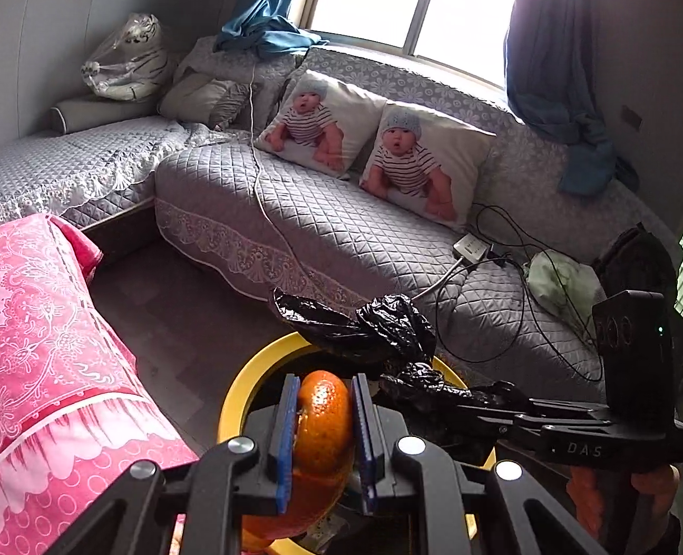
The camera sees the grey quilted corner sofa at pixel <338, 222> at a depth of 0.785 meters.
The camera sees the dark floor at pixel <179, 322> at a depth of 0.951 meters.
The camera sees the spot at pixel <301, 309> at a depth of 0.234 meters.
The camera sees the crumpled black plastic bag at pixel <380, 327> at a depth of 0.232 meters.
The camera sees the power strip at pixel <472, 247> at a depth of 0.882 meters.
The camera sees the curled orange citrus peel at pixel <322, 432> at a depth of 0.095 meters.
